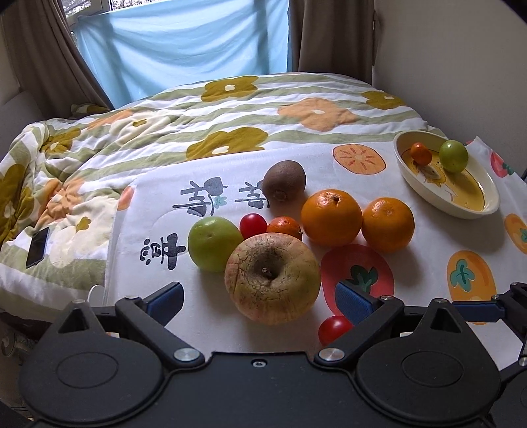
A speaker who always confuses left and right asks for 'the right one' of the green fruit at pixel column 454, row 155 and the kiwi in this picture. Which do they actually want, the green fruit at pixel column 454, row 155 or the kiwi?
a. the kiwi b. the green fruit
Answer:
a.
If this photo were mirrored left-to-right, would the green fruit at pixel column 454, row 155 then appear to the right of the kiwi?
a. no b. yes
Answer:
a.
